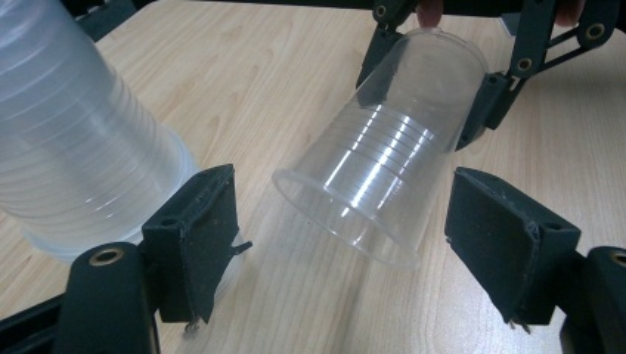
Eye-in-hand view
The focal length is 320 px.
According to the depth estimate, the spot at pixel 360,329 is 6.9 inches from the camera.
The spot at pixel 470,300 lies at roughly 7.0 inches from the camera.
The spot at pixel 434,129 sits 5.0 inches from the camera.
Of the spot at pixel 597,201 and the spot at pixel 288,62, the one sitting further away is the spot at pixel 288,62.
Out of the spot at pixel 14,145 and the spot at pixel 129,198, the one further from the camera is the spot at pixel 129,198.
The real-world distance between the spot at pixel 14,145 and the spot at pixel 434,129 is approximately 5.5 inches.
